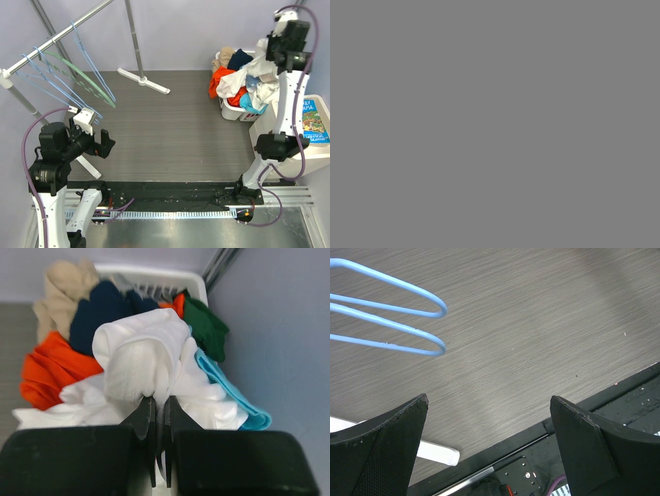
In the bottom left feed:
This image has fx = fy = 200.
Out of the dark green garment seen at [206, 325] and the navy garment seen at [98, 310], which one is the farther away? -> the dark green garment
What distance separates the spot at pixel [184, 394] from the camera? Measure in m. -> around 0.122 m
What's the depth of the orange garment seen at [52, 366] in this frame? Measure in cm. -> around 31.9 cm
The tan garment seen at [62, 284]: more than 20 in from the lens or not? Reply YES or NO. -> NO
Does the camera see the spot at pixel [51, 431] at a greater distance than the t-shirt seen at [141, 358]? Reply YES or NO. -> NO
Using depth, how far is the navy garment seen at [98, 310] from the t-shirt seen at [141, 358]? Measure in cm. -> around 19.8 cm
